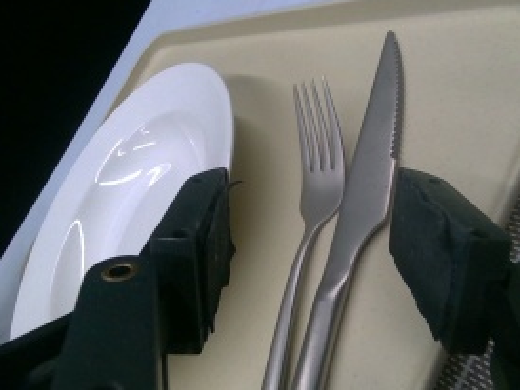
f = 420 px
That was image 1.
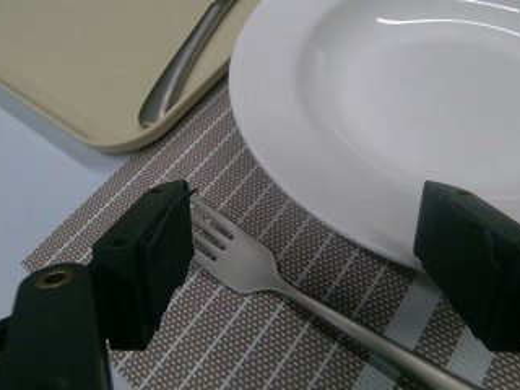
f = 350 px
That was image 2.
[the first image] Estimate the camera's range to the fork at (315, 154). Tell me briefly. The camera is 193 millimeters from the fork at (315, 154).
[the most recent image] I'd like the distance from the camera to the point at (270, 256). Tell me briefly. Somewhere near 151 millimeters.
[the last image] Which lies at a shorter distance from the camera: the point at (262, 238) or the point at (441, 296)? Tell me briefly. the point at (441, 296)
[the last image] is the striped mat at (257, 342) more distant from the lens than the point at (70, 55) No.
